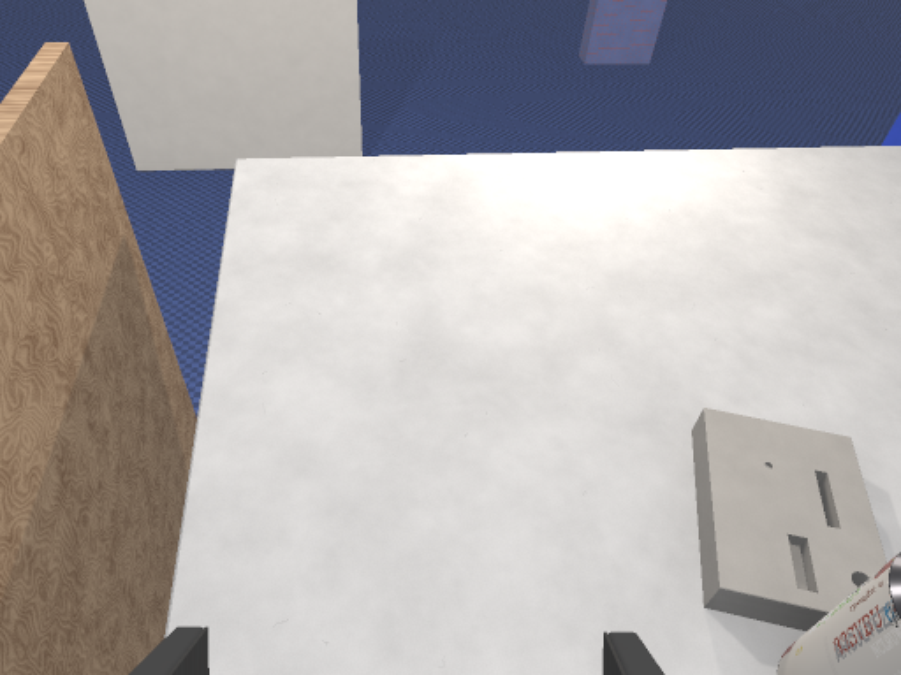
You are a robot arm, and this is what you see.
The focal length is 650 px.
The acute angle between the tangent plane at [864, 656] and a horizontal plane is 90°.
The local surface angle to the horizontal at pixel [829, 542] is 0°.
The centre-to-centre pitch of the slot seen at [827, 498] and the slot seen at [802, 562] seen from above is 5.5 cm.
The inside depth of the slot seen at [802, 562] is 1.0 cm.
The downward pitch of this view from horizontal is 45°.
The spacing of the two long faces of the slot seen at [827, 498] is 0.8 cm.
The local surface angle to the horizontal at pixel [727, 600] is 90°.
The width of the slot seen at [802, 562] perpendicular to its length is 1.2 cm.
